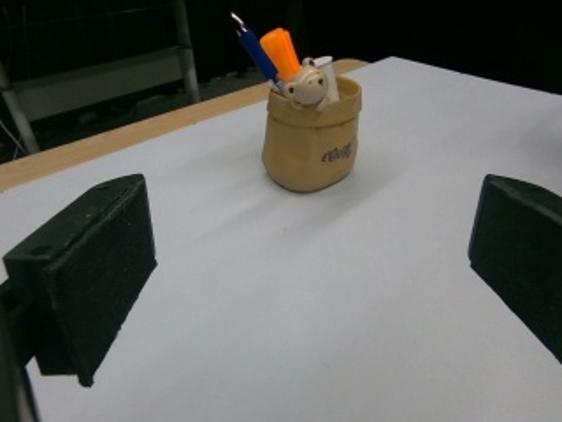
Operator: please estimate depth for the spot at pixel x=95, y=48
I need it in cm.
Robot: 182.8
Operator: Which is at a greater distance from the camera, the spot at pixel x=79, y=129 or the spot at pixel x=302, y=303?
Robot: spot at pixel x=79, y=129
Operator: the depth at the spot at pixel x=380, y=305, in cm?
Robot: 23.0
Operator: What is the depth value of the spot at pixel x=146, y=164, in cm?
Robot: 37.4
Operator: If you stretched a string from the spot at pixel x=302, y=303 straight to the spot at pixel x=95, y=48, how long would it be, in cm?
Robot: 201.5
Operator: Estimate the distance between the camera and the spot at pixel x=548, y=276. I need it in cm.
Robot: 7.4
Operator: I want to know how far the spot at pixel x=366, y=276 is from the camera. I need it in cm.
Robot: 25.0
